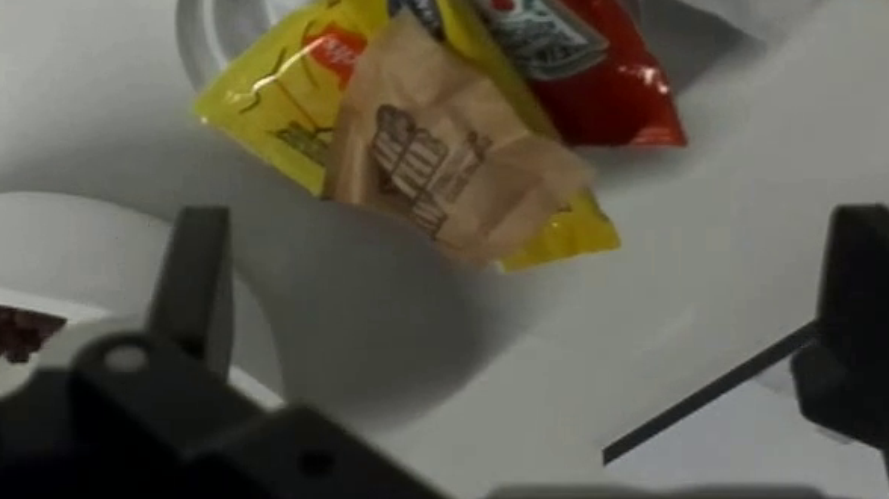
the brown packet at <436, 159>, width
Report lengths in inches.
Maybe 1.9 in.
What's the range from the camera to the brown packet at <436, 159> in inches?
The camera is 8.6 in from the brown packet at <436, 159>.
